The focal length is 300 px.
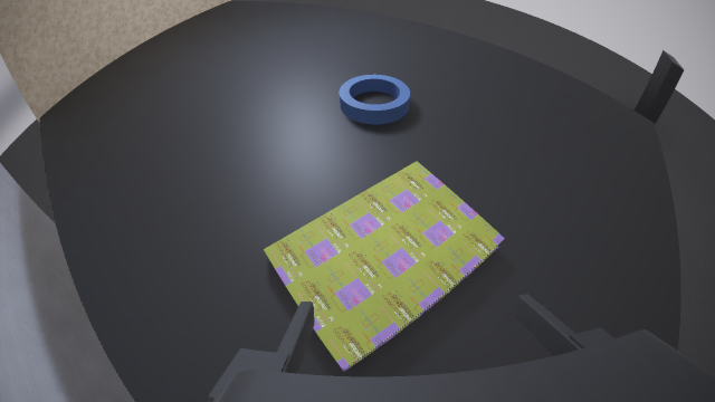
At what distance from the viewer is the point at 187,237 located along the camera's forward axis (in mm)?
305

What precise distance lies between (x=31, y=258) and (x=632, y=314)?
3.987 feet

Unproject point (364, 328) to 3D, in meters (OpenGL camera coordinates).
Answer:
(0.006, -0.102, -0.227)

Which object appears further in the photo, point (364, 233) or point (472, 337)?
point (364, 233)

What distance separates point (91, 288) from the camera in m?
0.257

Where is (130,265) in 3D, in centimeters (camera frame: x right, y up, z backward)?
(-26.8, -7.6, -28.0)

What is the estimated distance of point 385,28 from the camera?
666 millimetres

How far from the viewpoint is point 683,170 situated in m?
1.298

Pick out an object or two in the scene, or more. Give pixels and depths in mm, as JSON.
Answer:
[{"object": "book", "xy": [382, 260], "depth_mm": 265}]

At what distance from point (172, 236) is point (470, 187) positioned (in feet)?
1.167

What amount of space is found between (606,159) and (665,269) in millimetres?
204

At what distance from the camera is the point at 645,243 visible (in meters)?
0.272

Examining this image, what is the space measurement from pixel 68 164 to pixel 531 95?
916 millimetres

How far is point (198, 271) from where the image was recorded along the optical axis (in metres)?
0.278

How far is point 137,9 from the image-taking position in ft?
2.409

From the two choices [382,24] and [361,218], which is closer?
[361,218]

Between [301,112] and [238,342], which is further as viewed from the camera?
[301,112]

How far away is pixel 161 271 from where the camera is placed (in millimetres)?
277
